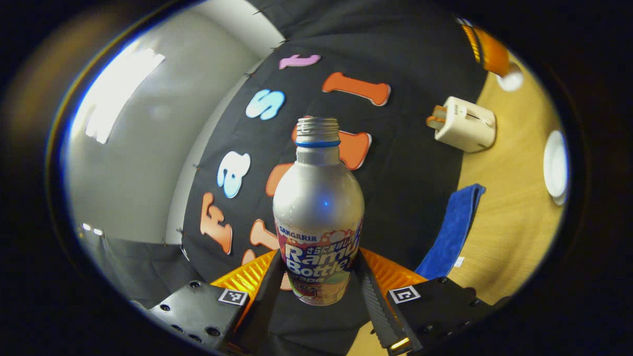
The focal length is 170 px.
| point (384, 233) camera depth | 50.8cm |
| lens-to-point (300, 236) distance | 9.3cm |
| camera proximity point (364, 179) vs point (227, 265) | Point (364, 179) |
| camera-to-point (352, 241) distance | 10.4cm |
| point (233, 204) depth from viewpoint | 73.6cm |
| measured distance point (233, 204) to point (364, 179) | 61.3cm |
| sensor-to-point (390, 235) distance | 50.0cm |
